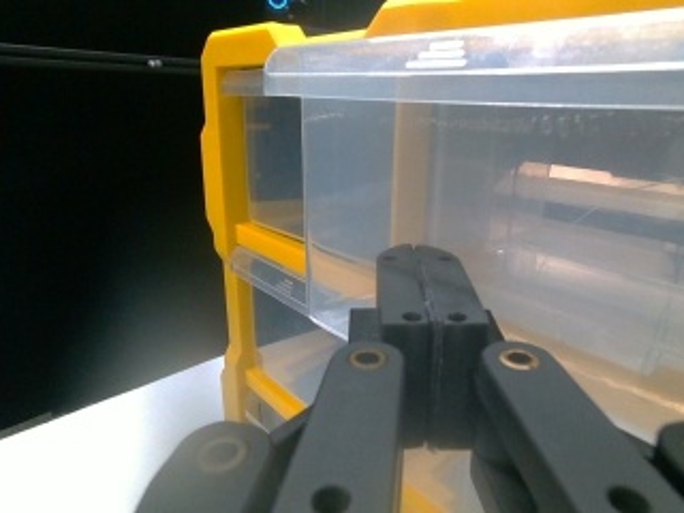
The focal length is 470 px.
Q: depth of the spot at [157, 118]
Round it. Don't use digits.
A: Forty-six inches
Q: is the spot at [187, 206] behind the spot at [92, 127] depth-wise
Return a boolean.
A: True
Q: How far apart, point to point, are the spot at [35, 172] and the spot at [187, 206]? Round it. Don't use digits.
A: Fourteen inches
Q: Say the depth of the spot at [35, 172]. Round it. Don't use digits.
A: Forty inches
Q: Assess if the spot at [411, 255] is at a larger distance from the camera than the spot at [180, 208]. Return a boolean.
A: False
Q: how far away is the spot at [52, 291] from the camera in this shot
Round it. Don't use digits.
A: Forty-three inches
